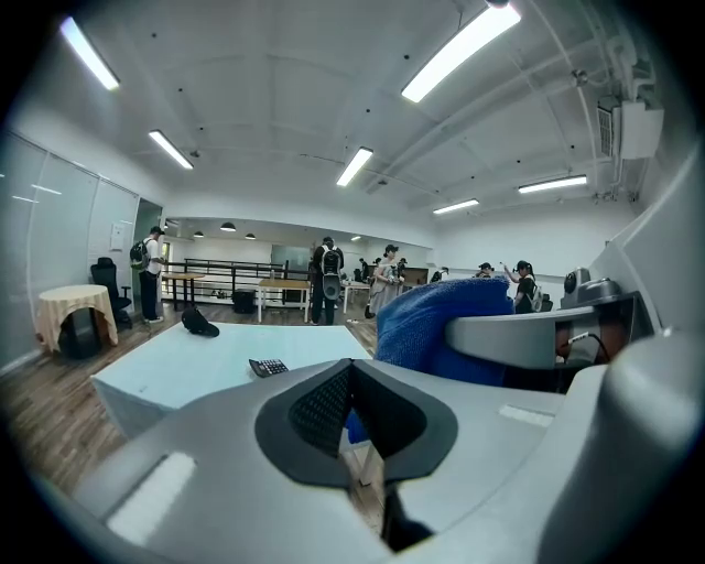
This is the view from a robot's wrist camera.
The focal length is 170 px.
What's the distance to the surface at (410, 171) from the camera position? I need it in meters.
Approximately 3.195 m.
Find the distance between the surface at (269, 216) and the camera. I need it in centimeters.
Approximately 365.3 cm.
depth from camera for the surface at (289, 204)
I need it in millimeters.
Approximately 3774 mm.
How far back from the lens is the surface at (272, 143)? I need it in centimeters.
Approximately 267.2 cm.
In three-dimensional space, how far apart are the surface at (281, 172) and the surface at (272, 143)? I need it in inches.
Approximately 36.0 in.
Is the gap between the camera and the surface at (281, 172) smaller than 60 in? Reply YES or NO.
NO.
